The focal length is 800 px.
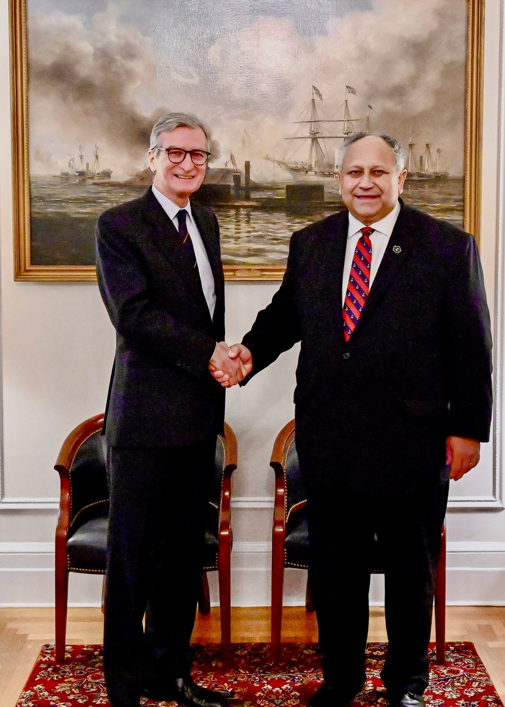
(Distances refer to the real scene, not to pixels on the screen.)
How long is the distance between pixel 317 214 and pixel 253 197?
303 millimetres

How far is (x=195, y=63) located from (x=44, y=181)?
34.0 inches

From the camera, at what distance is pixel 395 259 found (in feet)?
8.37

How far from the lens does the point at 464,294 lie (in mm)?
2505

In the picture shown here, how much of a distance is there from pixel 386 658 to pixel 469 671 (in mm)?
530

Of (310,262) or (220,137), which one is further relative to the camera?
(220,137)

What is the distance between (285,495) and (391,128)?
1.71m

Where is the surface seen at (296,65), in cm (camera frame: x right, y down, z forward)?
(20, -130, 360)

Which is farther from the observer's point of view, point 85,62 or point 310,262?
point 85,62

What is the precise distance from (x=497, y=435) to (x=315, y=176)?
1472 millimetres

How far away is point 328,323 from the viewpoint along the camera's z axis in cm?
260

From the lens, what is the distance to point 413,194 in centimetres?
364

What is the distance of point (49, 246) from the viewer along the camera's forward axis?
12.0 feet

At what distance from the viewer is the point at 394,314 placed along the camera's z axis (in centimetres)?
253

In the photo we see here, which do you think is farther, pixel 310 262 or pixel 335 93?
pixel 335 93

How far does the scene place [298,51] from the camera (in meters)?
3.59

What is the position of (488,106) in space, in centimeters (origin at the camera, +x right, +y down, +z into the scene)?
(107, -112, 362)

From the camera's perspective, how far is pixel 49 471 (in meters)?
3.77

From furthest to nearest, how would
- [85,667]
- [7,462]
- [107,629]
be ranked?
[7,462] > [85,667] > [107,629]

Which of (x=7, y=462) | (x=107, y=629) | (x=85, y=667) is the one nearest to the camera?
(x=107, y=629)

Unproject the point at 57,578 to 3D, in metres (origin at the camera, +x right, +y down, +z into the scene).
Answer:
(-0.77, 0.89, 3.18)

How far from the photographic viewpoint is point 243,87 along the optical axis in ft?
11.8

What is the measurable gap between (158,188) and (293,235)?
0.50 meters
